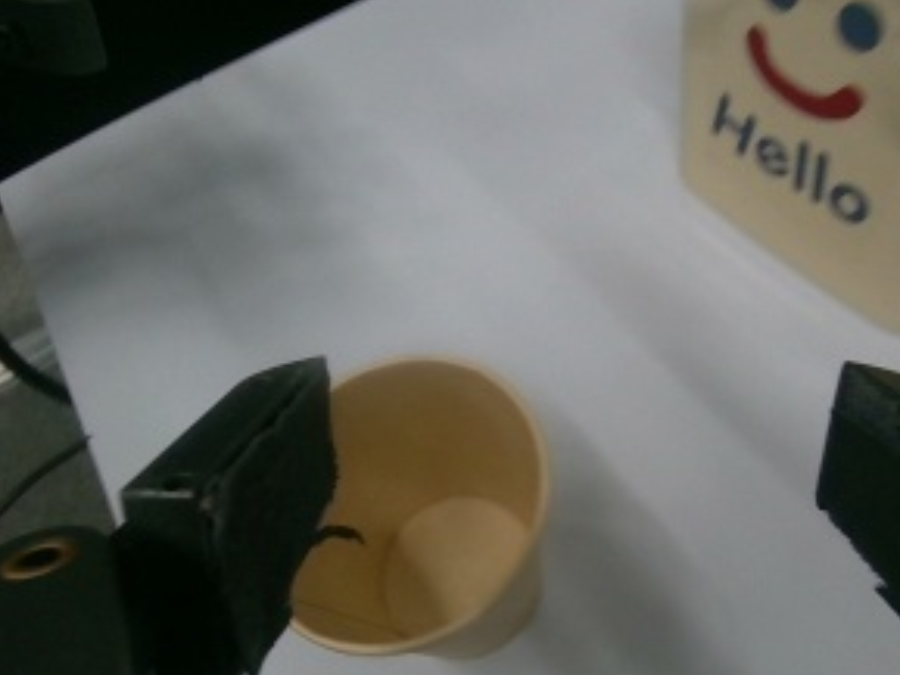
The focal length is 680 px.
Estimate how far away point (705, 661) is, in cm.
20.6
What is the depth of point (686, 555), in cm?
22.3
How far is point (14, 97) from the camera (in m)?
0.445
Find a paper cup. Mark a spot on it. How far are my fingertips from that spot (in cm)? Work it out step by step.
Where the fingertips would meet: pixel (563, 409), depth ≈ 11.2 cm
Paper cup: pixel (425, 592), depth ≈ 22.6 cm
Forward = object depth − fingertip depth = 22.6 − 11.2 = 11.4 cm
Right of the fingertips ≈ -3.7 cm
Down from the fingertips ≈ 6.8 cm
Distance = √(forward² + right² + down²) = √(11.4² + (-3.7)² + 6.8²) = 13.8 cm
